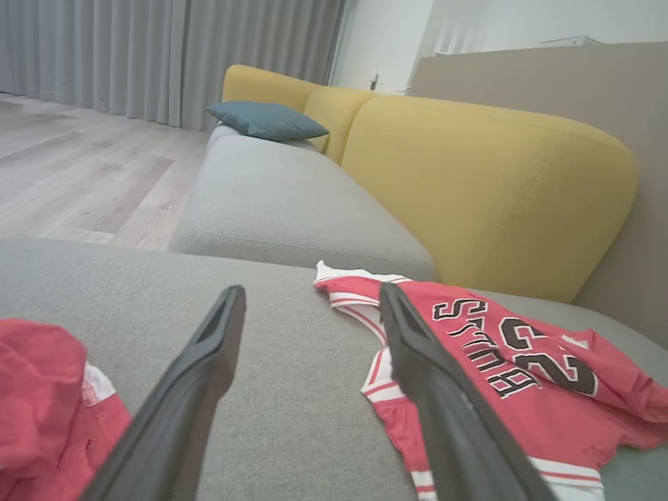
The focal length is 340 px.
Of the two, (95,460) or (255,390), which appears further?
(255,390)

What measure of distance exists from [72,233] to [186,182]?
83.8 cm

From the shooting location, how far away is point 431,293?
0.431 m

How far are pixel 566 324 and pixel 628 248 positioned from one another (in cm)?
36.3

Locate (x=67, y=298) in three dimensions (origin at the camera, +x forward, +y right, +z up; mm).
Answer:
(296, -251, -45)

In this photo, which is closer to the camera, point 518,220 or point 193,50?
point 518,220

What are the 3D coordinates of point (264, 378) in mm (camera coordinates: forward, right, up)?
(268, -57, -104)

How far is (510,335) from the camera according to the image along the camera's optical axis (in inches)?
15.00

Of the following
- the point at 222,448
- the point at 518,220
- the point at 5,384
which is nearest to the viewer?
the point at 5,384

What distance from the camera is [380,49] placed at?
2.258m

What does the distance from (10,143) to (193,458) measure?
2.445 meters

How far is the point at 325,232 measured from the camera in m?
0.694

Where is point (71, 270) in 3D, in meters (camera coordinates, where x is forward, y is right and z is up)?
(0.338, -0.281, -0.021)

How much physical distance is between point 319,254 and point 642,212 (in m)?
0.689

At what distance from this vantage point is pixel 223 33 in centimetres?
312.9

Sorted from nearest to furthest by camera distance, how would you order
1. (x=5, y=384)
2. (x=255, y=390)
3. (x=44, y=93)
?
(x=5, y=384), (x=255, y=390), (x=44, y=93)

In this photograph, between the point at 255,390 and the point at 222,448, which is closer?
the point at 222,448

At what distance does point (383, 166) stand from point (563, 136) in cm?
61.3

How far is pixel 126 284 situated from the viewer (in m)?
0.337

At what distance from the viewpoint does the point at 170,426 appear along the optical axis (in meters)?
0.059

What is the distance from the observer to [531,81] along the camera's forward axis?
3.547 feet

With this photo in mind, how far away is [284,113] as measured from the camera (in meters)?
1.780

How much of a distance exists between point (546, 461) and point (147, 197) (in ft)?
5.456
